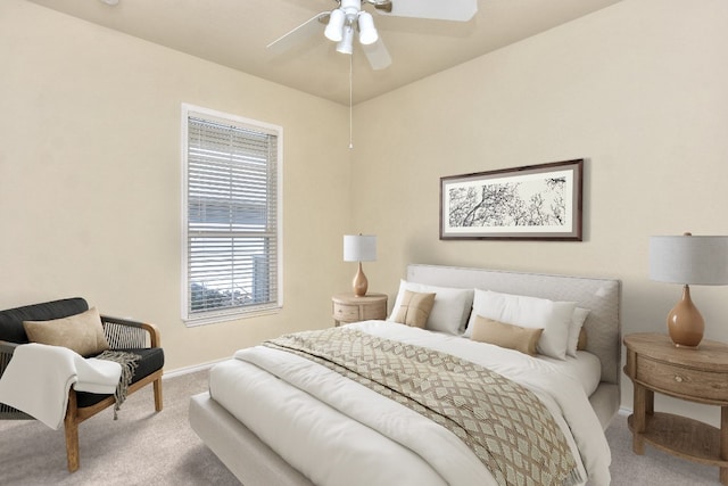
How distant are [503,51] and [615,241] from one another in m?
1.95

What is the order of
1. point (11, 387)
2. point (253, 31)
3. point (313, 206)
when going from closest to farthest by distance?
point (11, 387) → point (253, 31) → point (313, 206)

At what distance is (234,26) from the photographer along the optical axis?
314 centimetres

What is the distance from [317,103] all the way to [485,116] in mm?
2132

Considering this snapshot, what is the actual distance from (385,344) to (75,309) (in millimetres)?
2387

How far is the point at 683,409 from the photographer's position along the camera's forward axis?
2604 mm

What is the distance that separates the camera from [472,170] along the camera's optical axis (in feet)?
12.2

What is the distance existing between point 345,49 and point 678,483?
10.4 feet

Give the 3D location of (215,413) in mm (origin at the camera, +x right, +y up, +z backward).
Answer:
(-856, -984, -2178)

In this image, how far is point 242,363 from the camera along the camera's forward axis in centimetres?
238

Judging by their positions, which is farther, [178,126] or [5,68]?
[178,126]

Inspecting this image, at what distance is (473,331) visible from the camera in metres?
2.78

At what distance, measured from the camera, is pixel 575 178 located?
3.02m

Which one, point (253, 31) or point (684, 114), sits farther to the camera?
point (253, 31)

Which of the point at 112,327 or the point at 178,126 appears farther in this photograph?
the point at 178,126

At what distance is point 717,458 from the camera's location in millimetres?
2062

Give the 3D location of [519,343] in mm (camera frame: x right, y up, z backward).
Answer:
(1024, -660, -2490)

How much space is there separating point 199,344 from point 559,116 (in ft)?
12.9

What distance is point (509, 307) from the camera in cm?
281

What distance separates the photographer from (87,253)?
3.16 meters

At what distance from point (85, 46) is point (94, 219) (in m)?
1.43

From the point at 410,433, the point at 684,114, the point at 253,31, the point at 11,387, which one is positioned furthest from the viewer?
the point at 253,31

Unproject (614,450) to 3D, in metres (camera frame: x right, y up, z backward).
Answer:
(1.60, -1.32, -2.41)
